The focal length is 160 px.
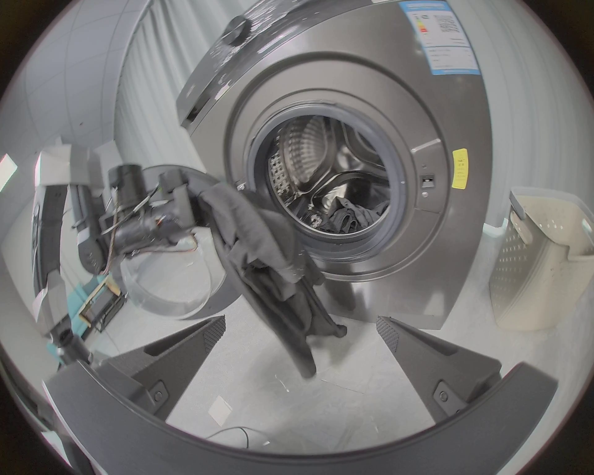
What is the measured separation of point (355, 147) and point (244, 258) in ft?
1.506

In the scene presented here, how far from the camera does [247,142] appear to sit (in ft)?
0.943

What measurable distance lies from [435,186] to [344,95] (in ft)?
0.583

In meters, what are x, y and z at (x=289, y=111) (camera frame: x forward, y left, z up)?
(0.210, 0.012, 0.197)

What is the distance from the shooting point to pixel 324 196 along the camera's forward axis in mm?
621

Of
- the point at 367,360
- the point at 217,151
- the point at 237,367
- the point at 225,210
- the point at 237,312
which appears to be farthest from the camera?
the point at 237,312

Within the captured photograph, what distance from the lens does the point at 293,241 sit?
16.4cm

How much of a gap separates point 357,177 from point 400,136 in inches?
13.60

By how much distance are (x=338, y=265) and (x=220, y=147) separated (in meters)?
0.398

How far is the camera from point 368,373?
350 millimetres

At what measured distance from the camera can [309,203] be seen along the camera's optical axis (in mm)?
650

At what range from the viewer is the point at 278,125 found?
0.237 meters

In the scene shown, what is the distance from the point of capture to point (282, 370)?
0.448m

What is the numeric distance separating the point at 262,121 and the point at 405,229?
314mm

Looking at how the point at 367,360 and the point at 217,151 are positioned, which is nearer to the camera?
the point at 217,151

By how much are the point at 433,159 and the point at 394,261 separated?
0.664 ft

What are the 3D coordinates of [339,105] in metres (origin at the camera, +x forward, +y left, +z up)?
(0.177, -0.059, 0.181)

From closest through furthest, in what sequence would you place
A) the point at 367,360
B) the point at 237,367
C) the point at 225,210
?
the point at 225,210 → the point at 367,360 → the point at 237,367

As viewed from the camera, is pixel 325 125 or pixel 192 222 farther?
pixel 325 125

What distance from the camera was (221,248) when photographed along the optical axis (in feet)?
0.612

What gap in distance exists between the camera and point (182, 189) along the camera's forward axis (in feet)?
0.500

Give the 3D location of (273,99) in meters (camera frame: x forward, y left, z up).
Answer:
(0.212, 0.039, 0.227)

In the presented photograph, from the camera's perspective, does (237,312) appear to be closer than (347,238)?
No
